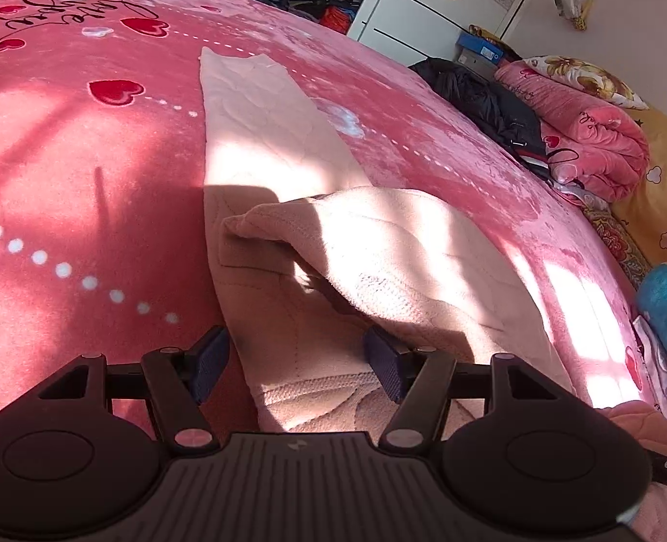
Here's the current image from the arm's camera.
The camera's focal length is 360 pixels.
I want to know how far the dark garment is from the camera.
around 90.0cm

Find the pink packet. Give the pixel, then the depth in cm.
pink packet not found

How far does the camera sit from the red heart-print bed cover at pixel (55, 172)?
around 11.7cm

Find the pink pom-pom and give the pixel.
not visible

